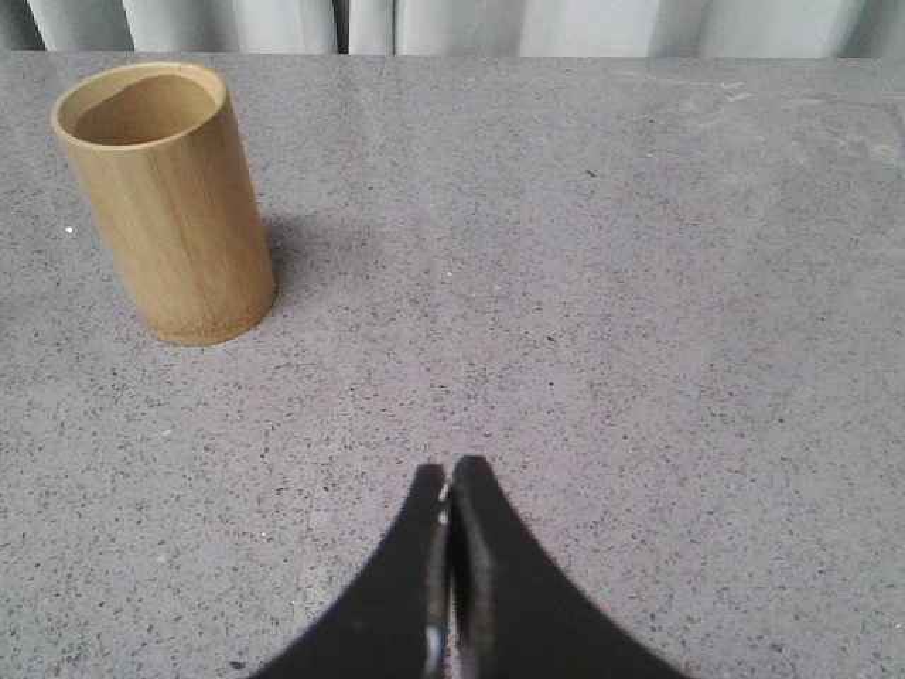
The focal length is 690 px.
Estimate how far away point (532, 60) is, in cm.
64.7
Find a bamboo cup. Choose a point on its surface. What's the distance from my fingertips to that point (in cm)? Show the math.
Where the fingertips would meet: at (465, 514), depth ≈ 11.7 cm
Bamboo cup: at (146, 130), depth ≈ 35.3 cm
Ahead = object depth - fingertip depth = 35.3 - 11.7 = 23.6 cm
Right of the fingertips ≈ -15.5 cm
Down from the fingertips ≈ -12.9 cm
Total distance = sqrt(ahead^2 + right^2 + down^2) = sqrt(23.6^2 + (-15.5)^2 + (-12.9)^2) = 31.0 cm
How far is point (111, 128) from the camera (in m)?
0.337
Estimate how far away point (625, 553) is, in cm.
31.0
